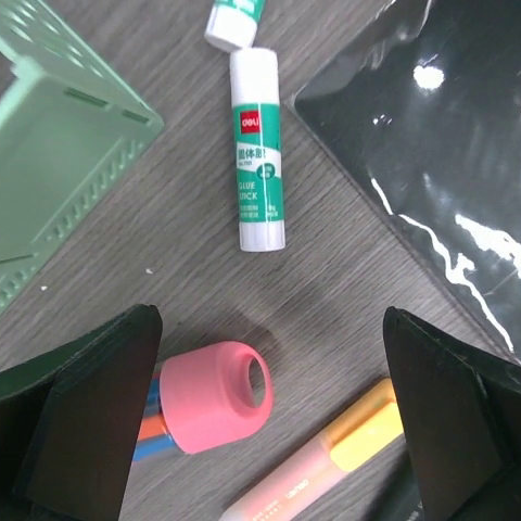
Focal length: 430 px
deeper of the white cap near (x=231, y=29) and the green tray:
the white cap
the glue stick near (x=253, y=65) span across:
0.7 in
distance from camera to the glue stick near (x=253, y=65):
6.6 in
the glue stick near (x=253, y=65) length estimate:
3.2 in
